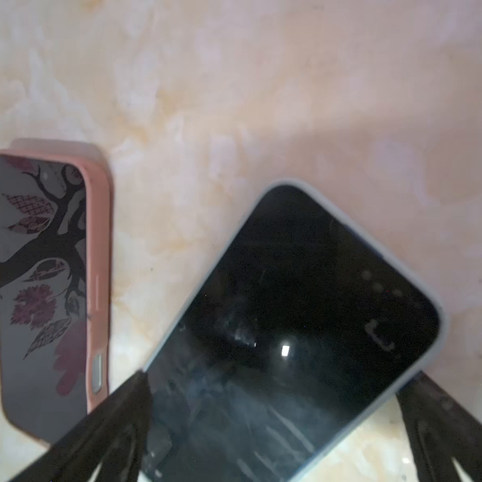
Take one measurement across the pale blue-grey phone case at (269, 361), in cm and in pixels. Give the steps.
Physical size ≈ 7.6 cm
Opposite edges: (188, 306), (359, 423)
Apparent size = sqrt((359 - 188)^2 + (423 - 306)^2) = 207 px
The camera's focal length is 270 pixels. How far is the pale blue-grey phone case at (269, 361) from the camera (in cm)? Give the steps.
Distance = focal length * physical size / apparent size = 270 * 7.6 / 207 = 9.9 cm
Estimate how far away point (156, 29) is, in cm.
11.4
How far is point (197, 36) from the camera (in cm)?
10.8
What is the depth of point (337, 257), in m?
0.09
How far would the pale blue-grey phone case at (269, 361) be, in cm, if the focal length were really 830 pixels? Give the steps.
Distance = focal length * physical size / apparent size = 830 * 7.6 / 207 = 30.5 cm
